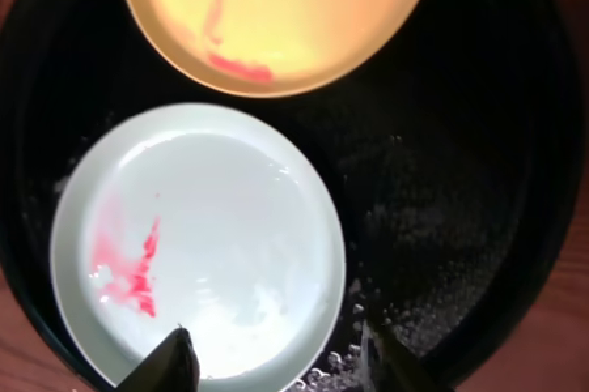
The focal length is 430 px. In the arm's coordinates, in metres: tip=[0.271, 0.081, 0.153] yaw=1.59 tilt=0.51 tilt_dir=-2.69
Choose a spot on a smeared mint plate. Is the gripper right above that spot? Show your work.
Smeared mint plate: at (199, 243)
Spot straight below the gripper: (326, 273)
Error right in the picture: about -0.079 m
Error up in the picture: about 0.015 m
Picture right, in the arm's axes = (cos(yaw), sin(yaw)) = (cos(1.59), sin(1.59)) = (-0.019, 1.000)
Picture up, in the arm's axes = (-sin(yaw), cos(yaw)) = (-1.000, -0.019)
Move = error right * picture right + error up * picture up = -0.079 * (-0.019, 1.000) + 0.015 * (-1.000, -0.019) = (-0.013, -0.079) m
Goal = tip + move = (0.271, 0.081) + (-0.013, -0.079) = (0.258, 0.002) m
Distance to move = sqrt((-0.013)^2 + (-0.079)^2) = 0.080 m
Lined up (within 0.02 m)? 0.080 >= 0.02, so no
